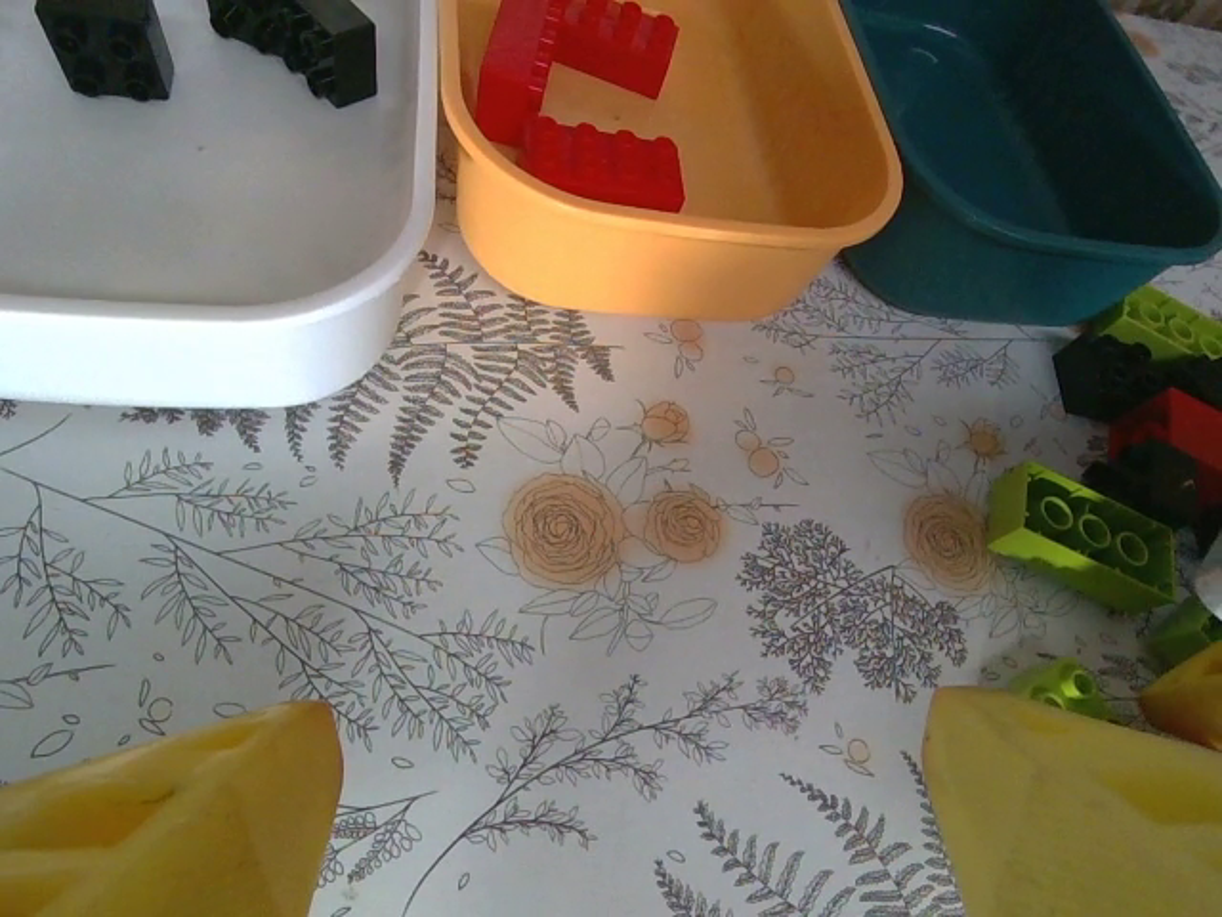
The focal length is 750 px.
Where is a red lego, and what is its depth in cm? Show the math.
Location: (583, 161)
Endpoints: (521, 150), (681, 177)
Size in pixels = √((681 - 521)² + (177 - 150)²) = 162 px
Actual size ≈ 6.3 cm
Depth = focal length × actual size / size in pixels = 750 × 6.3 / 162 = 29.2 cm
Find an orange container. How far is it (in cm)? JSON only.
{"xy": [770, 113], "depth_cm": 34.5}
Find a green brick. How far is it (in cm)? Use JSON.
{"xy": [1110, 553], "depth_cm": 27.2}
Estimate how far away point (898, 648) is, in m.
0.25
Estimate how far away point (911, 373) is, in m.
0.31
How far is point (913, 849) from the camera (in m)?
0.22
